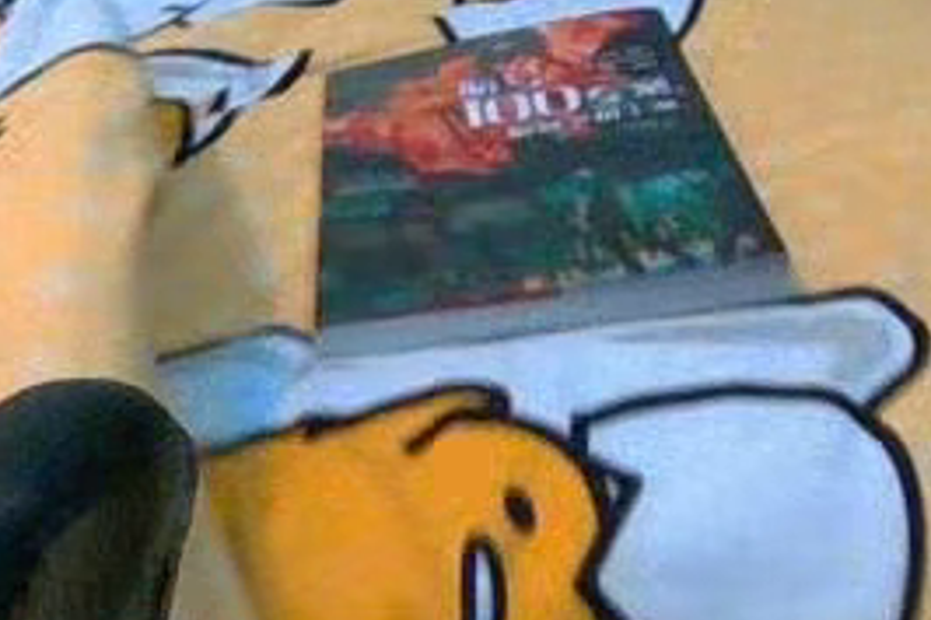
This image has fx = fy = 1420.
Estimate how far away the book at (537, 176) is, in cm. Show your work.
True span: about 13.9 cm
Endpoints: (324, 205), (734, 151)
Span in the image = sqrt((734 - 324)^2 + (205 - 151)^2) = 414 px
Depth = focal length * true span / span in the image = 1420 * 13.9 / 414 = 47.7 cm
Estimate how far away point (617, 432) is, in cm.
37.7
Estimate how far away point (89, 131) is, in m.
0.41
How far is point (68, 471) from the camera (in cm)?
8.5
